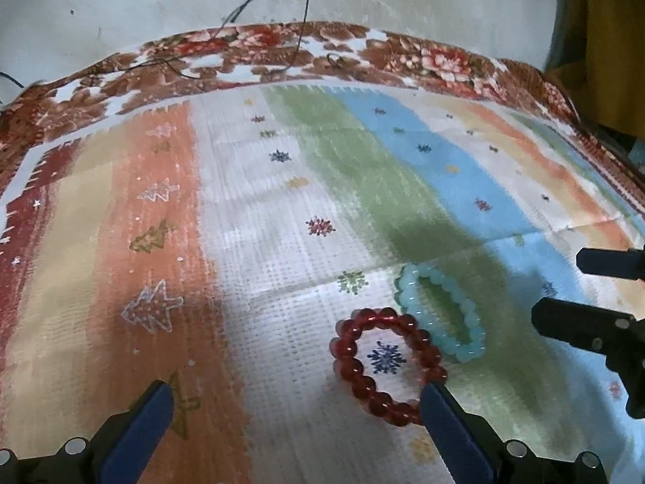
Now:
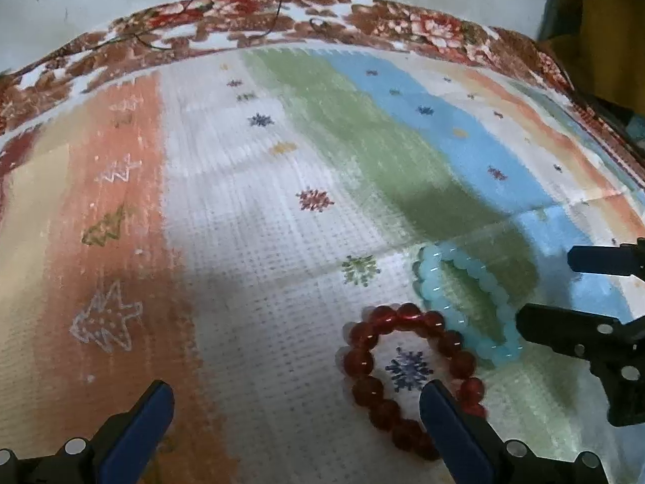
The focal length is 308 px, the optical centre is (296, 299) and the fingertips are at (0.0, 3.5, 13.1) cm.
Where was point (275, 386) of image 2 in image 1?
[282, 363]
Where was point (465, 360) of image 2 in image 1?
[432, 353]
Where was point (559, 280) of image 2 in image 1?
[528, 296]
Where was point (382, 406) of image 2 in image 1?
[362, 381]
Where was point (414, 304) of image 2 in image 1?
[393, 309]
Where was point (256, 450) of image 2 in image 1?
[265, 410]
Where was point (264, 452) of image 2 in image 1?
[271, 412]
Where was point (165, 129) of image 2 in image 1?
[200, 159]
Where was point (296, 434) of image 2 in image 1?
[296, 399]
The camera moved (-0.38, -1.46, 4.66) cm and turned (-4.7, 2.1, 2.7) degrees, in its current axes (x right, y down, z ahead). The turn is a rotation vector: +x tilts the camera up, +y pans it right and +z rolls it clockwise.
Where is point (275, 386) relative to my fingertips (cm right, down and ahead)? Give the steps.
In image 1: (282, 363)
Lens distortion: small
With the camera's turn undone = (282, 363) rotated by (4.7, -2.1, -2.7) degrees = (273, 338)
Shift in y = 338 − 386 = -48 px
Pixels from centre = 338 − 299 = 39 px
Depth = (focal length × move down − pixels from centre × move ahead) / shift = (308 × (-1.46) − 39 × 4.66) / (-48) = (-449.68 − 181.74) / (-48) = -631.42 / (-48) = 13.2 cm
Right of the camera = (x − centre x) × depth / focal length = (275 − 296) × 13.2 / 308 = -0.9 cm
Down from the camera = (y − centre y) × depth / focal length = (386 − 299) × 13.2 / 308 = 3.7 cm
Offset = (right, down, depth) − fingertips = (-0.9, 3.7, 13.2) − (0.0, 3.5, 13.1) = (-0.9, 0.2, 0.1) cm
Would closing now pinch that exact spot? yes
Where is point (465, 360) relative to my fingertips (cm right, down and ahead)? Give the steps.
In image 1: (432, 353)
Lens distortion: too large to triangulate
Estimated depth ≈ 13.1 cm
Right of the camera ≈ 8.2 cm
Down from the camera ≈ 2.9 cm
Offset = (right, down, depth) − fingertips = (8.2, 2.9, 13.1) − (0.0, 3.5, 13.1) = (8.2, -0.6, 0.0) cm
Would closing now pinch that exact spot? no
